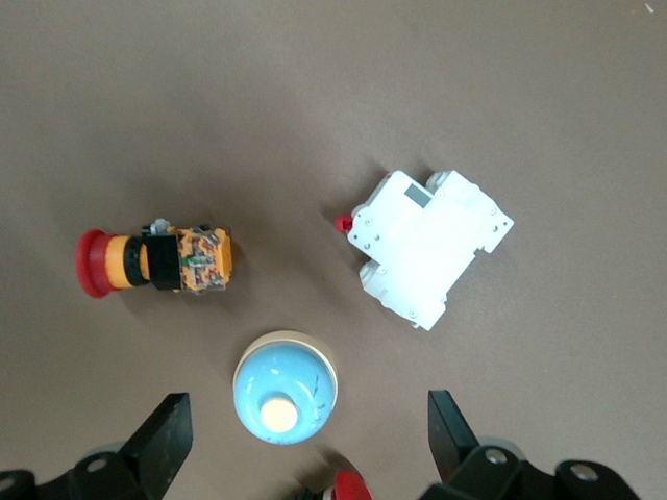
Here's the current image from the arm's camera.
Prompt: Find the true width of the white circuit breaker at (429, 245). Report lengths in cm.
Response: 6.3 cm

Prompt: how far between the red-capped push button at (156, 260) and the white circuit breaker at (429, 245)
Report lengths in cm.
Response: 14.4 cm

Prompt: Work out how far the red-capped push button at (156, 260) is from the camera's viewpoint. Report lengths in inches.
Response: 8.4 in

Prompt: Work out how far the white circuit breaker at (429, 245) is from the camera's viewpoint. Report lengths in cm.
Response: 20.8 cm

